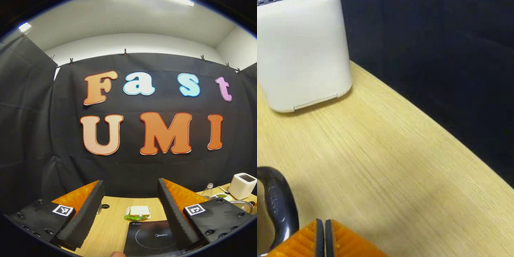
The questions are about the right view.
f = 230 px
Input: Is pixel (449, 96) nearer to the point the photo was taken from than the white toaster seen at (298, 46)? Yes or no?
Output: no
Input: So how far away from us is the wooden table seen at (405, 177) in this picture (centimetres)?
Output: 20.5 centimeters from the camera.
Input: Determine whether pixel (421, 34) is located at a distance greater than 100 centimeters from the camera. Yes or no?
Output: no
